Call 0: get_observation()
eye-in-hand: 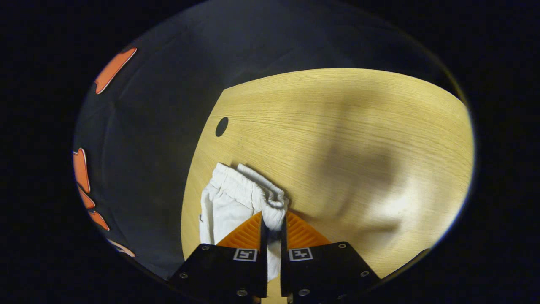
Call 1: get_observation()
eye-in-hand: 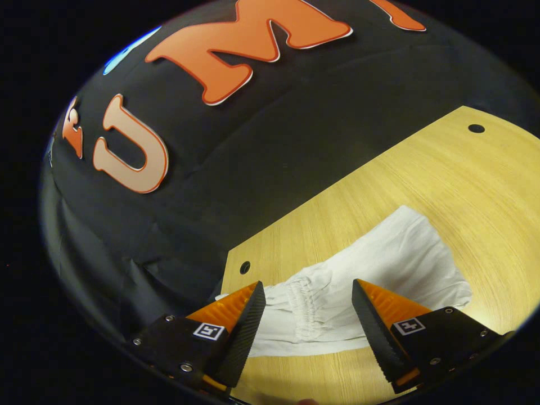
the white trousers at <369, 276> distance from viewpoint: 0.224 metres
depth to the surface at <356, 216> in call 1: 0.364 metres
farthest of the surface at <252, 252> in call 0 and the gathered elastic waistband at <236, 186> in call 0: the gathered elastic waistband at <236, 186> in call 0
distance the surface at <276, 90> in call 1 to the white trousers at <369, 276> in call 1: 0.415 metres
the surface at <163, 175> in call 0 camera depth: 0.309 metres
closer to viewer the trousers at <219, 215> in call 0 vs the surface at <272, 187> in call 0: the surface at <272, 187> in call 0
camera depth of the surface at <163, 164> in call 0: 0.304 metres
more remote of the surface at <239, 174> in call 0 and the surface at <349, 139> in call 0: the surface at <239, 174> in call 0
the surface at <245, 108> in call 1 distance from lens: 0.319 metres
